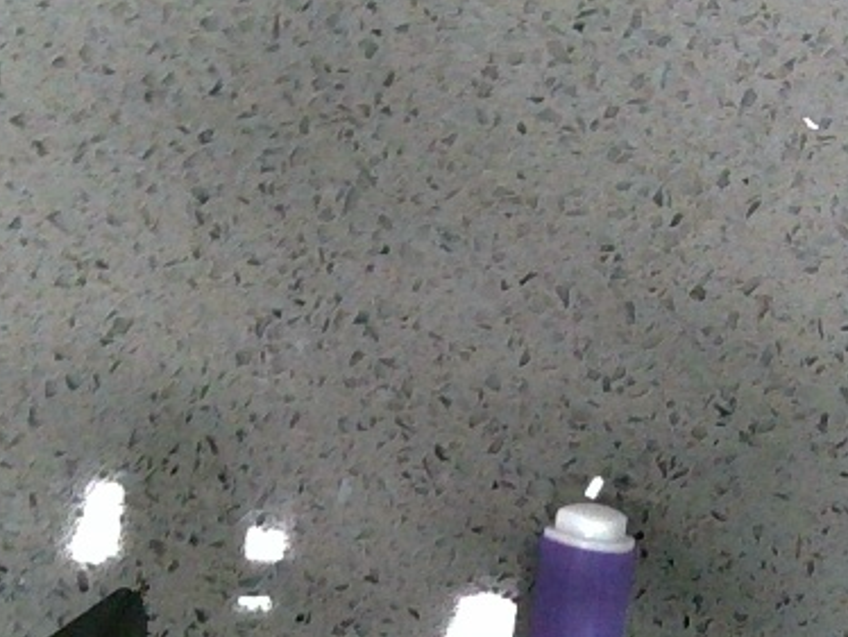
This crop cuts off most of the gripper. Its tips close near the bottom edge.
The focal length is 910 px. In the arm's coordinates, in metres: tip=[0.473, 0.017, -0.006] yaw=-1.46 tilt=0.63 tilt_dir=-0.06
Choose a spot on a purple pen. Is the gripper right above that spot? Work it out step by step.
Purple pen: pixel (588, 554)
Where the gripper would land: (442, 590)
Error right in the image ≈ 0.021 m
Error up in the image ≈ 0.008 m
Image right, in the arm's axes = (cos(yaw), sin(yaw)) = (cos(-1.46), sin(-1.46)) = (0.111, -0.994)
Image up, in the arm's axes = (-sin(yaw), cos(yaw)) = (0.994, 0.111)
Move = error right × image right + error up × image up = 0.021 × (0.111, -0.994) + 0.008 × (0.994, 0.111) = (0.010, -0.020) m
New position = tip + move = (0.473, 0.017) + (0.010, -0.020) = (0.483, -0.003) m
Length of the move = √(0.010² + (-0.020)²) = 0.022 m
Lined up (within 0.02 m)? 0.022 ≥ 0.02, so no
